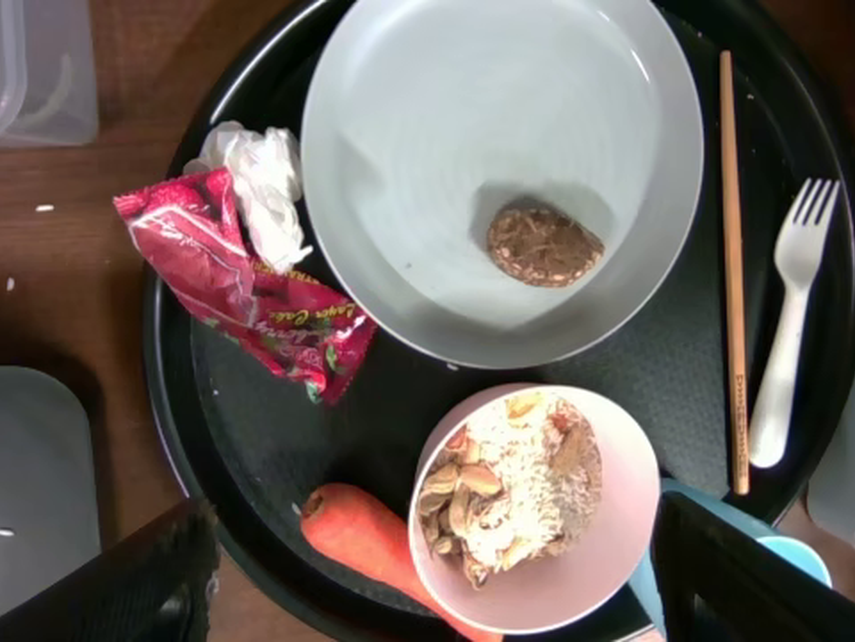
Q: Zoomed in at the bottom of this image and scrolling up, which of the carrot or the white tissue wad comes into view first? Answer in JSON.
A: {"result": "the carrot"}
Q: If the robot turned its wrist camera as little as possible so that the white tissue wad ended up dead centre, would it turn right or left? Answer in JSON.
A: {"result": "left"}
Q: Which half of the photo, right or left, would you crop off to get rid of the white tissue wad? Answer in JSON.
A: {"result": "left"}
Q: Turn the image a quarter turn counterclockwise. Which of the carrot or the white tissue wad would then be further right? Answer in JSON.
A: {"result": "the carrot"}
